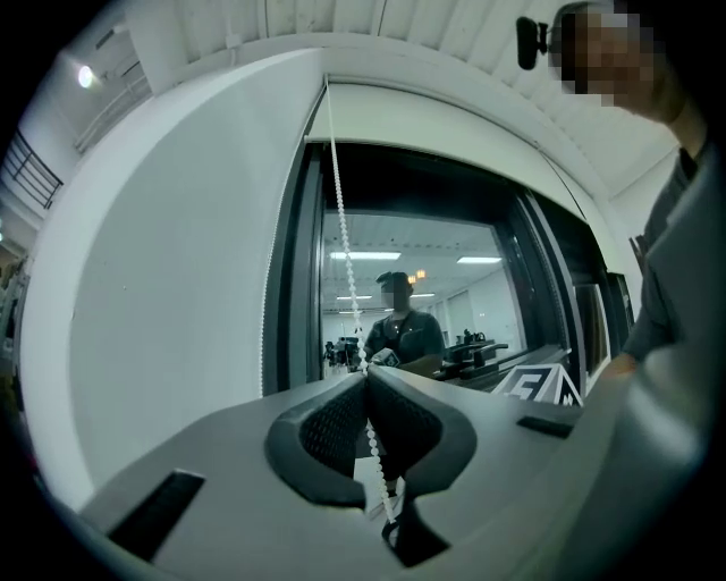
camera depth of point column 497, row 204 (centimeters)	60.8
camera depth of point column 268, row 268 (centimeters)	27.5
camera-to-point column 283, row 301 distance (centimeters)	28.0
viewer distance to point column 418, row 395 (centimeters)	6.7
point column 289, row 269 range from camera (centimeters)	31.3
